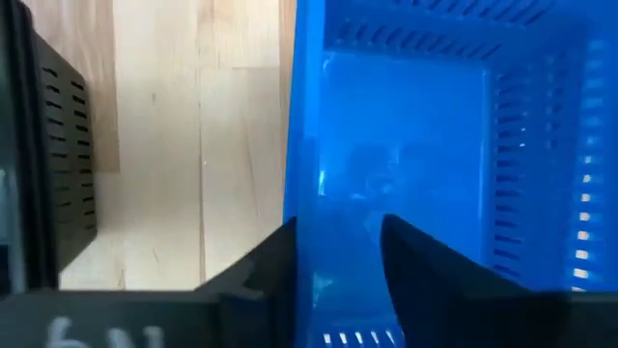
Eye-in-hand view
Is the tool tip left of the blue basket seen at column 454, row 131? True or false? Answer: True
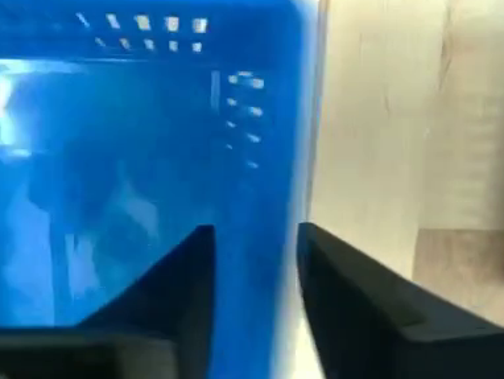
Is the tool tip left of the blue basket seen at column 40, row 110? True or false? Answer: False
